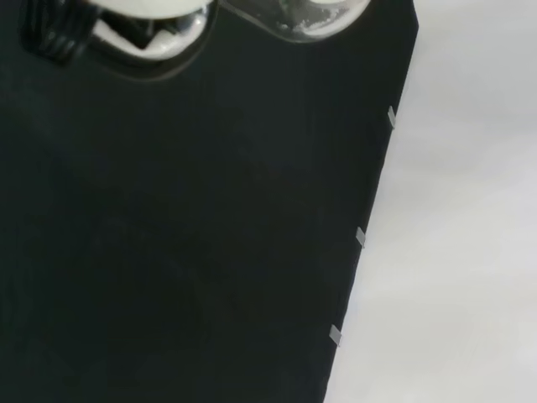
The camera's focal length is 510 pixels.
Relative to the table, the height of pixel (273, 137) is 0 mm.
